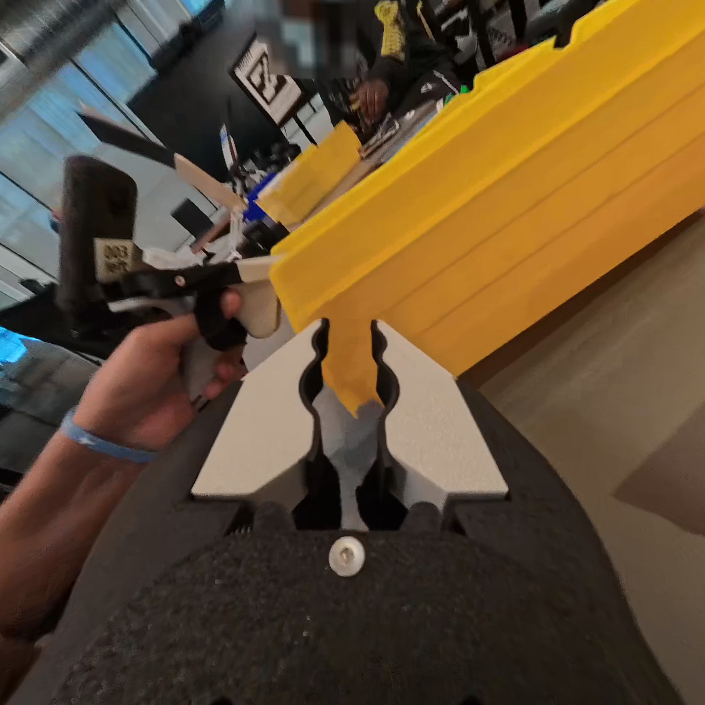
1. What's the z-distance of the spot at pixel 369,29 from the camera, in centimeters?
~103.4 cm.
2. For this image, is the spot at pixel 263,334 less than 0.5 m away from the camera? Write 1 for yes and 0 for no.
1
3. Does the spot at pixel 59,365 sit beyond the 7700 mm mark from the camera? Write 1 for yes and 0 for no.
0
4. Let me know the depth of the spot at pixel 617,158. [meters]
~0.155 m.
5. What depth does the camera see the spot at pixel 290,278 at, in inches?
~5.5 in.
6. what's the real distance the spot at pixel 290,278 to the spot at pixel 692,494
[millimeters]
~204 mm.
